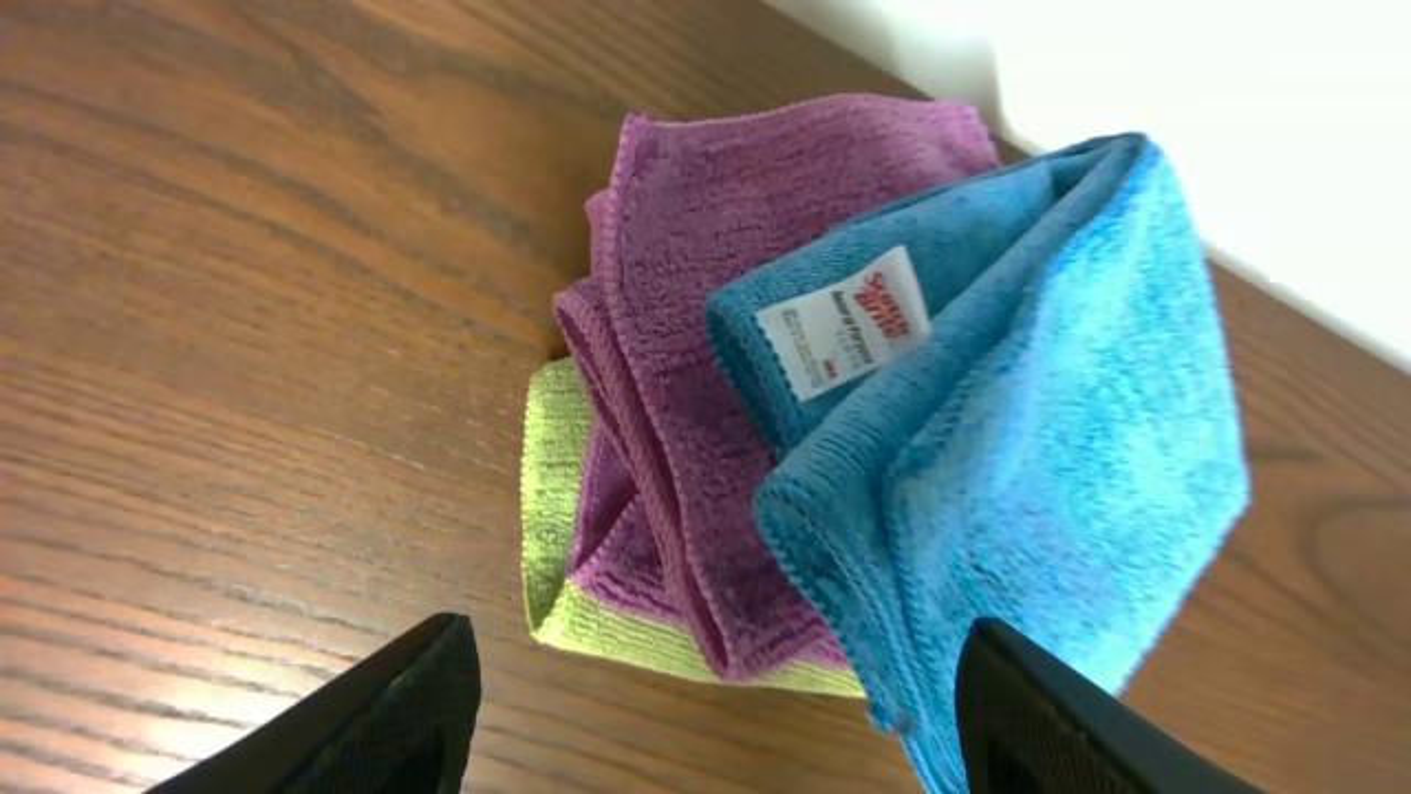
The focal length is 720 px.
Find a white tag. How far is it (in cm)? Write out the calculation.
Location: (849, 327)
Opposite edges: (830, 284), (870, 368)
Apparent size = √((870 − 830)² + (368 − 284)²) = 93 px
Physical size ≈ 2.1 cm
Distance from the camera = focal length × physical size / apparent size = 720 × 2.1 / 93 = 16.3 cm
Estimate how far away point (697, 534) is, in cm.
15.5
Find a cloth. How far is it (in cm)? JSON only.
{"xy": [1006, 484], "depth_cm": 16.2}
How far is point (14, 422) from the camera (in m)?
0.204
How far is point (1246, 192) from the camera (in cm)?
34.5
